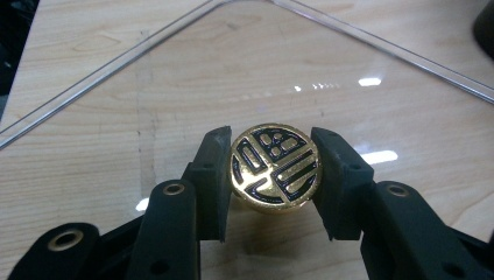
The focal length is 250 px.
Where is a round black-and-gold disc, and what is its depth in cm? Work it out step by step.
Location: (275, 169)
Opposite edges: (228, 168), (320, 168)
Size in pixels = 320 − 228 = 92 px
Real size ≈ 3.1 cm
Distance from the camera = focal length × real size / size in pixels = 250 × 3.1 / 92 = 8.4 cm
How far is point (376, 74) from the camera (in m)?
0.153
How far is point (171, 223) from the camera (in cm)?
5.8
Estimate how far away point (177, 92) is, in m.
0.148
